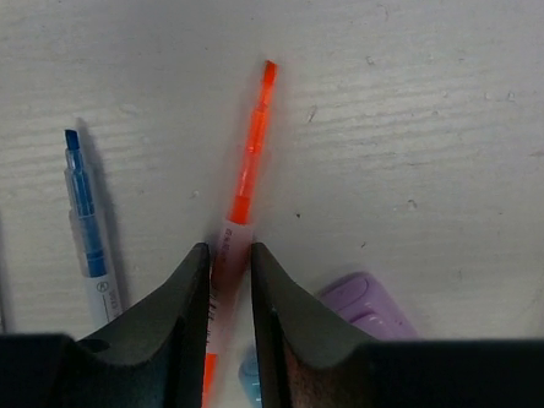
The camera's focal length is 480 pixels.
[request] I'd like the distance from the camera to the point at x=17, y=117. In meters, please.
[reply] Close to 0.129 metres.
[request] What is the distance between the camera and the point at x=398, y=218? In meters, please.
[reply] I'd say 0.150 metres.
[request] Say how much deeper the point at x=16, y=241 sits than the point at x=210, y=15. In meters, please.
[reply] The gap is 0.023 metres.
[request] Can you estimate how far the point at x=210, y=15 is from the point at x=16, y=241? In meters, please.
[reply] I'd say 0.091 metres.
